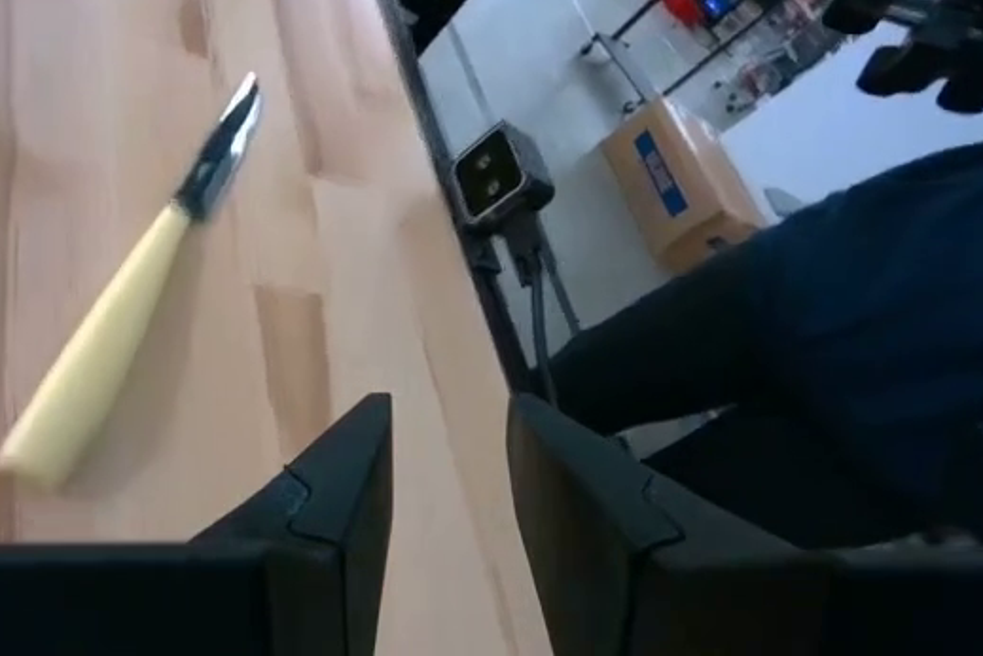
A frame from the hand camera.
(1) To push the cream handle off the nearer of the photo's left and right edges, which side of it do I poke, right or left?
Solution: Right.
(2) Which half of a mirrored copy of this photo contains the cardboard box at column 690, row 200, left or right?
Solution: Left.
